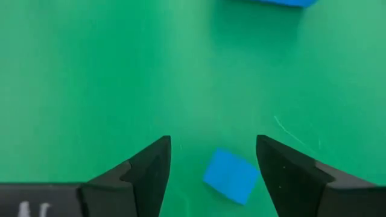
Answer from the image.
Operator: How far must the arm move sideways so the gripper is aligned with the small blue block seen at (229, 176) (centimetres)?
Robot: right: 2.0 centimetres
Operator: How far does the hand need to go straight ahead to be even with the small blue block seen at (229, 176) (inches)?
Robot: about 1.4 inches
